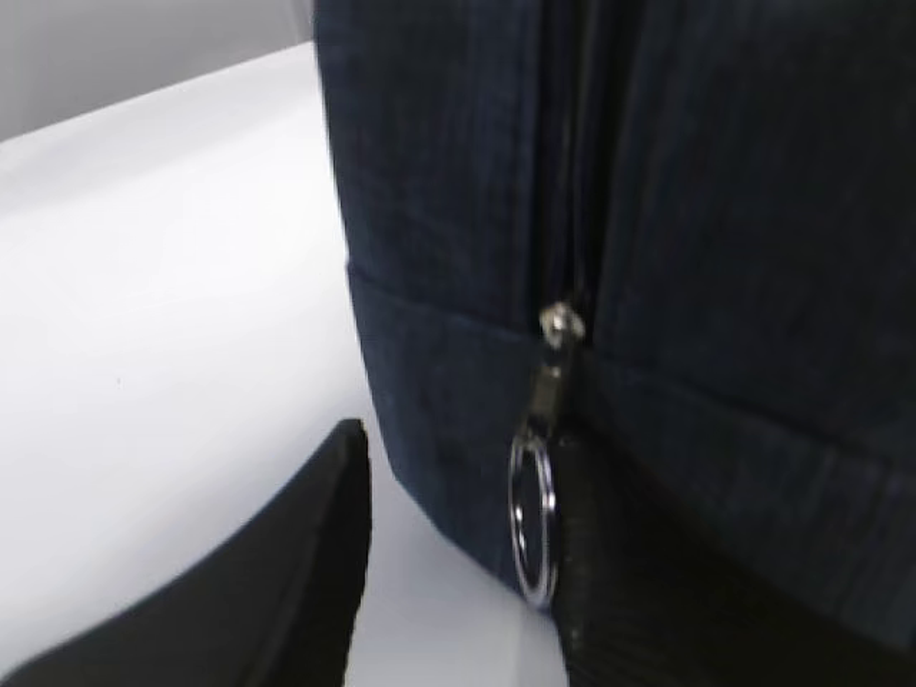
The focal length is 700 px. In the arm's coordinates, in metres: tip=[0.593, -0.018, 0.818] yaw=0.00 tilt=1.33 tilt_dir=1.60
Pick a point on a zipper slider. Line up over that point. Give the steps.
Zipper slider: pixel (525, 457)
Where the gripper would land: (482, 644)
Offset right in the picture ≈ 0.013 m
Offset up in the picture ≈ -0.001 m
Picture right, in the arm's axes = (cos(yaw), sin(yaw)) = (cos(0.00), sin(0.00)) = (1.000, 0.000)
Picture up, in the arm's axes = (-sin(yaw), cos(yaw)) = (0.000, 1.000)
Move = offset right × picture right + offset up × picture up = 0.013 × (1.000, 0.000) + (-0.001) × (0.000, 1.000) = (0.013, -0.001) m
Target = tip + move = (0.593, -0.018) + (0.013, -0.001) = (0.606, -0.019) m
Distance to move = √(0.013² + (-0.001)²) = 0.013 m
Already lined up (within 0.02 m)? 0.013 < 0.02, so yes
